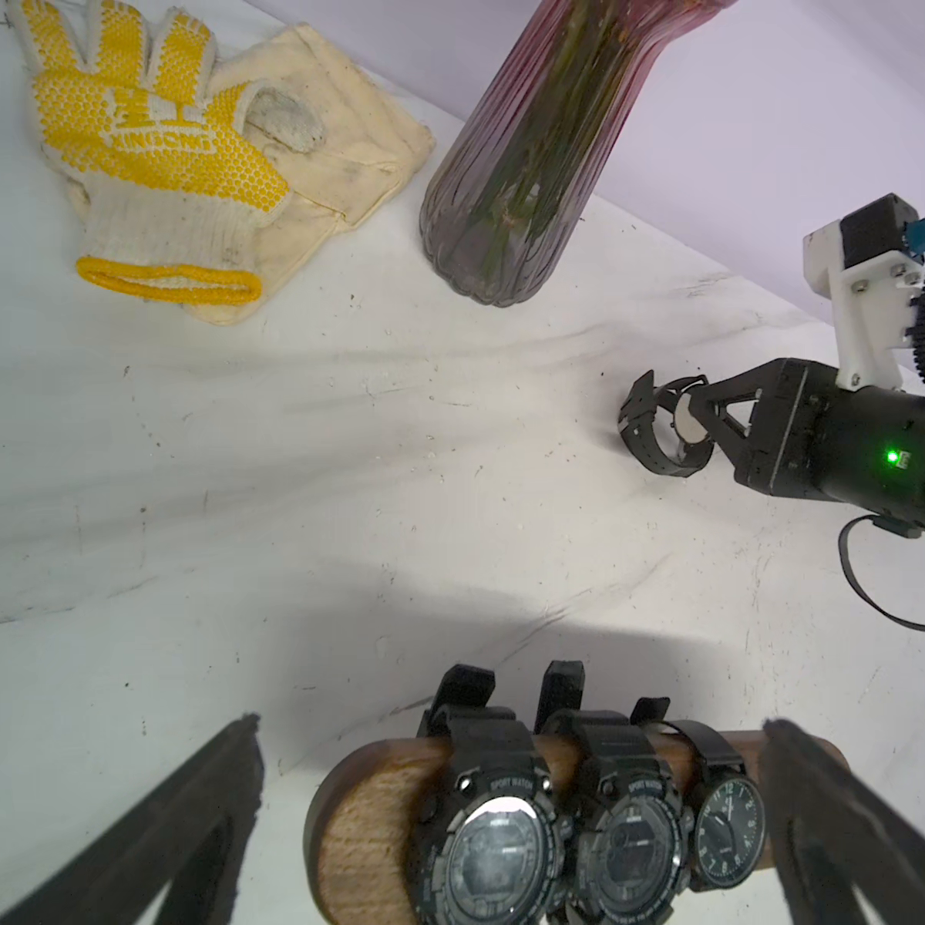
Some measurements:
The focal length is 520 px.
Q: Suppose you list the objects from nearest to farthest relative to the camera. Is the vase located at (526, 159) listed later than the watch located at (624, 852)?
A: Yes.
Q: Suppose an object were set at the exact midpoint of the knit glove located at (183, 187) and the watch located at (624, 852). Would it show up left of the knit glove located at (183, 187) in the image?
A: No.
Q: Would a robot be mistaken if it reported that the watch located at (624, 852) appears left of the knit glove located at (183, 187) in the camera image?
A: Yes.
